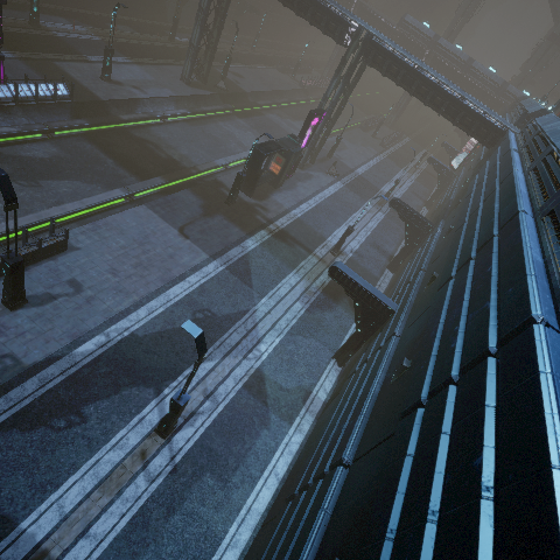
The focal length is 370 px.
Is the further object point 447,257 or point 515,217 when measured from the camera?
point 447,257

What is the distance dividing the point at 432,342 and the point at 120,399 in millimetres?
11252

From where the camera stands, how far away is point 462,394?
19.8ft

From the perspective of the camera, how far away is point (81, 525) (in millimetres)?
11198

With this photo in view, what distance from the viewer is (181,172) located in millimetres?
26911

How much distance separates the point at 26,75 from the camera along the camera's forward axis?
78.5ft

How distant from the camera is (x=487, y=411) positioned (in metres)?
5.10

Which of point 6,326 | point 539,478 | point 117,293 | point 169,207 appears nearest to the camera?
point 539,478

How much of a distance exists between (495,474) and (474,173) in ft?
89.2

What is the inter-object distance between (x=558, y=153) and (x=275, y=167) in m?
20.2

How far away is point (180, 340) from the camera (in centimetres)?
1694

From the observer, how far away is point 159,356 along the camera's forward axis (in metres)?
16.0

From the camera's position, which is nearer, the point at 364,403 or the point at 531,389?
the point at 531,389

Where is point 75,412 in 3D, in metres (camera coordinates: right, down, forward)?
(-6.98, 4.57, 13.25)

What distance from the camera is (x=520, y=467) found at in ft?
12.5

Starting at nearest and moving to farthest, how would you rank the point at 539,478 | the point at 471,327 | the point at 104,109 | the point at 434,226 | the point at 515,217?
the point at 539,478
the point at 471,327
the point at 515,217
the point at 434,226
the point at 104,109

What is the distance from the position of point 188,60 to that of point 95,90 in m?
10.7

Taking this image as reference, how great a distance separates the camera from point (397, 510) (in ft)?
18.1

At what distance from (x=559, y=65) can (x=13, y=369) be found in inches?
3527

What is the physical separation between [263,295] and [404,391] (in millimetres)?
12680

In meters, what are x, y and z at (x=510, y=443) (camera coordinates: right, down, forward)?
(2.73, 1.94, 4.21)

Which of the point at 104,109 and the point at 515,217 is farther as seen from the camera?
the point at 104,109

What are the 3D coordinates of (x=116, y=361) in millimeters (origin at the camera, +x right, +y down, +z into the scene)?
(-6387, 3210, 15091)
